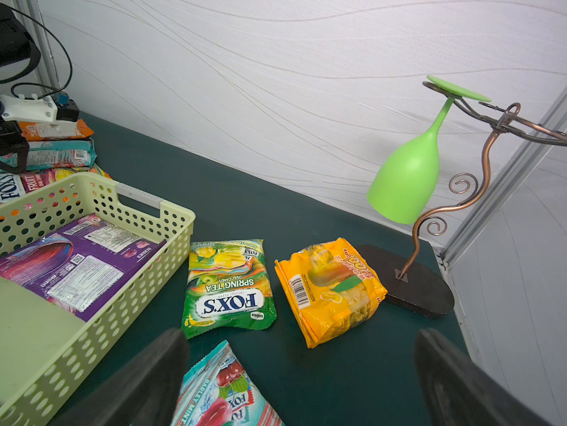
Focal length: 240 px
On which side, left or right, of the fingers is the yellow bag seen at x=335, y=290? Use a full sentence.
The side of the gripper that the yellow bag seen at x=335, y=290 is on is the right.

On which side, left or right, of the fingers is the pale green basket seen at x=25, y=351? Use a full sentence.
The side of the gripper that the pale green basket seen at x=25, y=351 is on is the left.

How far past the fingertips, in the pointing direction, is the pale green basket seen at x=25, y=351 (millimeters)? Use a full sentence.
Projected onto the approach axis, the distance from the fingertips to the pale green basket seen at x=25, y=351 comes to 106 mm.

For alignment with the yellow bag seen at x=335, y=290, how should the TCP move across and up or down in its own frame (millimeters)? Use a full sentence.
To center the yellow bag seen at x=335, y=290 on the tool axis, the gripper moves 60 mm right and 195 mm down.

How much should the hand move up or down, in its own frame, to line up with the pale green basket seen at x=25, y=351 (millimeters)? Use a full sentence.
The TCP, moving up or down in the end effector's frame to center on the pale green basket seen at x=25, y=351, needs to go 162 mm down.

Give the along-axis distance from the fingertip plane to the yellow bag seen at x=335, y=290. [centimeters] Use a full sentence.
In the pointing direction, the distance still to close between the jaws and the yellow bag seen at x=335, y=290 is 22.8 cm.

